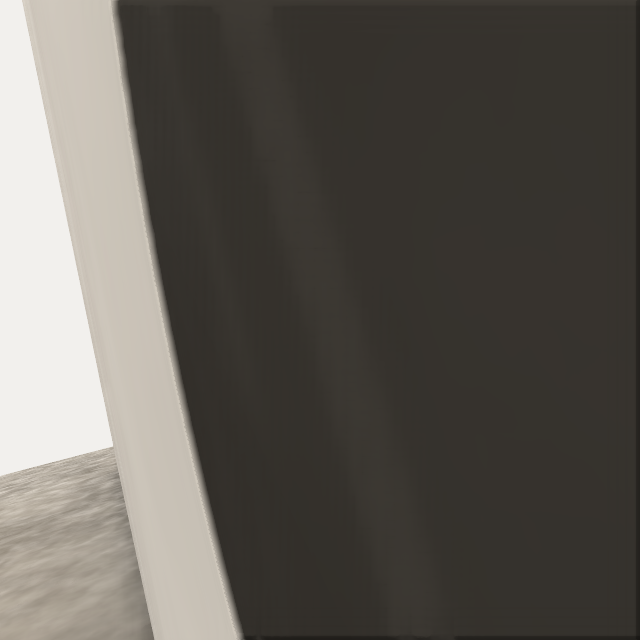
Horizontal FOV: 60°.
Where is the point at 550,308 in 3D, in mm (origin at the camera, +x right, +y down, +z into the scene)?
(29, -1, 68)

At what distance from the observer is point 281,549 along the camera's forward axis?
21.6 cm

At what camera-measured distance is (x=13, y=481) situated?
2153 mm

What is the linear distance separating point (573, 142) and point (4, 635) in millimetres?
926

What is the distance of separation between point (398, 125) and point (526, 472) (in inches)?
2.26

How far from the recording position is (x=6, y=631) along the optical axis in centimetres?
75.0

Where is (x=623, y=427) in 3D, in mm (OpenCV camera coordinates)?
(34, 12, 62)

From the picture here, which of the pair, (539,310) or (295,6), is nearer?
(539,310)

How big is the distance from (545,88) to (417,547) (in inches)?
3.47

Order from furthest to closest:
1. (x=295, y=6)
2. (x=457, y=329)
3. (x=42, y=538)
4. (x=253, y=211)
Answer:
(x=42, y=538) > (x=253, y=211) > (x=295, y=6) > (x=457, y=329)

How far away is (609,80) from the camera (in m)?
0.056

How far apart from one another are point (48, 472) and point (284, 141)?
2408 millimetres

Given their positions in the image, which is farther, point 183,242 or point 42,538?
point 42,538

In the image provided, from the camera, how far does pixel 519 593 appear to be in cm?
8.5

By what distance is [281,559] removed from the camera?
219 millimetres

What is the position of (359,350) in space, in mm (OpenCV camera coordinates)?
(9, 7, 120)

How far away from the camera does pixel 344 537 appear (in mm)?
150

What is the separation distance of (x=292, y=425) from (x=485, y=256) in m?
0.109

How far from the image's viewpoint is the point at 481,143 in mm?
74

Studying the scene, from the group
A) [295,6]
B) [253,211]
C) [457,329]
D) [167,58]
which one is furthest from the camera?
[167,58]

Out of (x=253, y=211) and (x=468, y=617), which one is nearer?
(x=468, y=617)

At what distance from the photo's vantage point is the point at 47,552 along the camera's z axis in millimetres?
1083

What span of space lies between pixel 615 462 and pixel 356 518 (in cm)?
8.6
